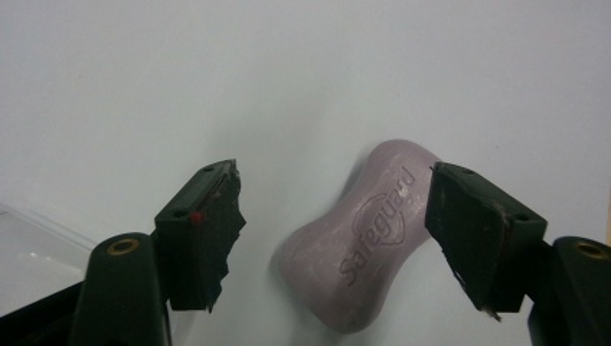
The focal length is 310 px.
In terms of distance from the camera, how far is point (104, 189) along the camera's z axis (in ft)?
0.599

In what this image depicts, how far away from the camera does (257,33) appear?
0.214m

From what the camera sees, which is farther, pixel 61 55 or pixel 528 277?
pixel 61 55

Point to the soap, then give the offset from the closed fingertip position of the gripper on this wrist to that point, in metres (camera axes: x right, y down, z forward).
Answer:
[365,250], offset (0.015, 0.024, 0.016)

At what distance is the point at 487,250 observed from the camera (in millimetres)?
72

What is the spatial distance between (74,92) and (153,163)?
0.083 meters

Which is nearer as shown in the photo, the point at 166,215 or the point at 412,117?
the point at 166,215

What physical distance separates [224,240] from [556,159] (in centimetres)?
18.2

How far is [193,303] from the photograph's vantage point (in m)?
0.074

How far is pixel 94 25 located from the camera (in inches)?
8.96

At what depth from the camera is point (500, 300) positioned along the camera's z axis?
7.2cm

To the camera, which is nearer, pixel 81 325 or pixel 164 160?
pixel 81 325

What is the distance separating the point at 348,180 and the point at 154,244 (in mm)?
120

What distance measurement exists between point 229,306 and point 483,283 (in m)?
0.123

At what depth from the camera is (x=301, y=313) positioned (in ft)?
0.504

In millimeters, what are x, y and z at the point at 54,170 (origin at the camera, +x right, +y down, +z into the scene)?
(-153, -2, 189)

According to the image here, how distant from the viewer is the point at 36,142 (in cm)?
19.7

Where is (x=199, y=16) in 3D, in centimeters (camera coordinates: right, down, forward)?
(-7.6, -11.2, 22.3)
